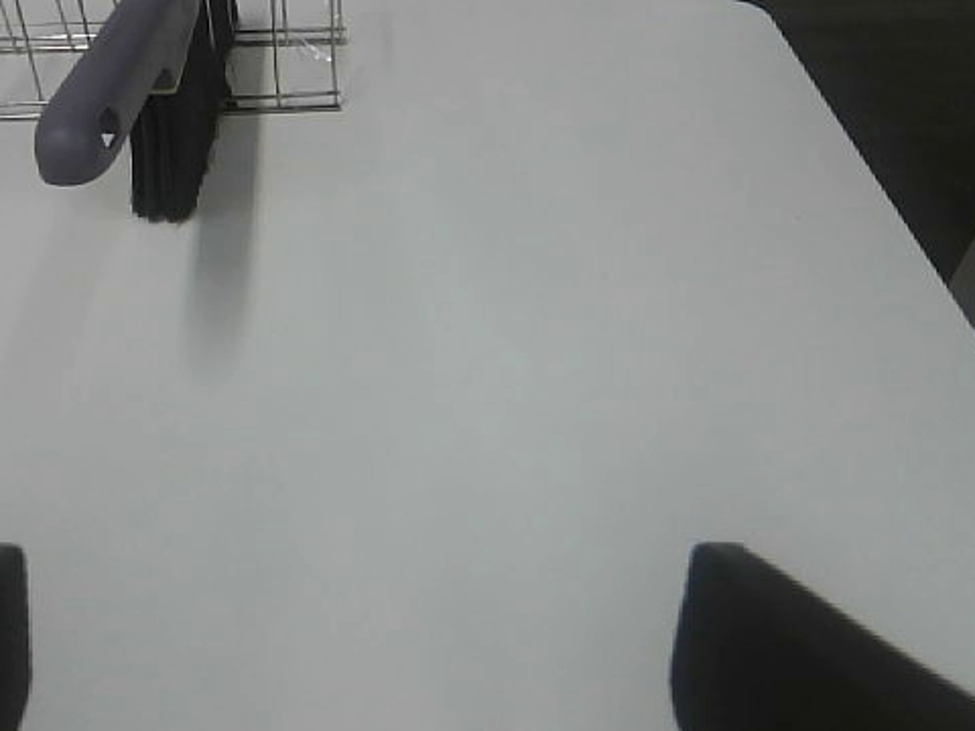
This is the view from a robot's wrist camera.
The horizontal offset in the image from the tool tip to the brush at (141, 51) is 8.4 cm left.
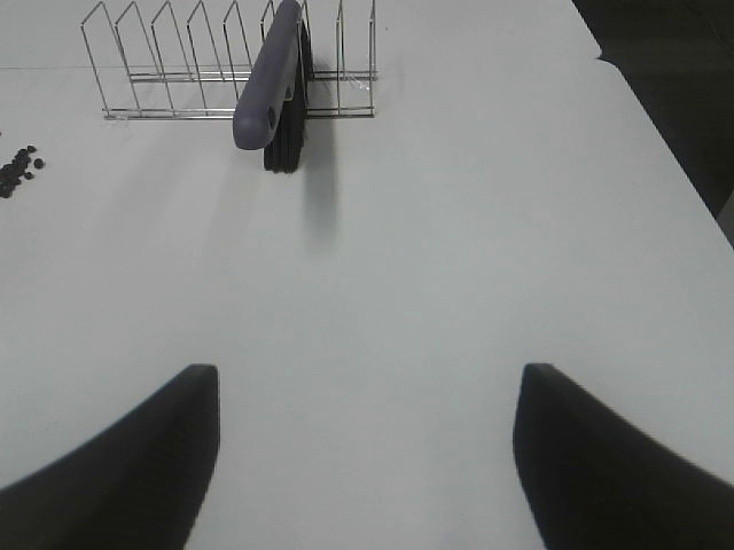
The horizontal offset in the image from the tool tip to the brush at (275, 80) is 6.4 cm left.
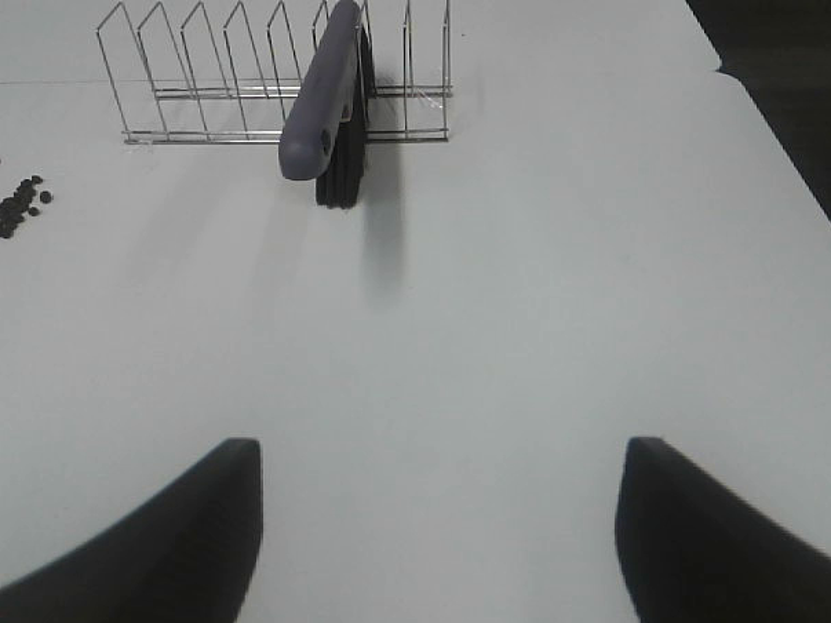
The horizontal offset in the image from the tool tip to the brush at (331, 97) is 6.3 cm left.
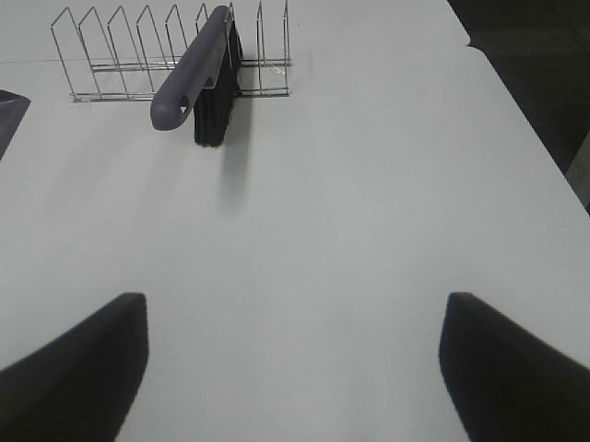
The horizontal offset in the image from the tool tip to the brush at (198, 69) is 8.4 cm left.
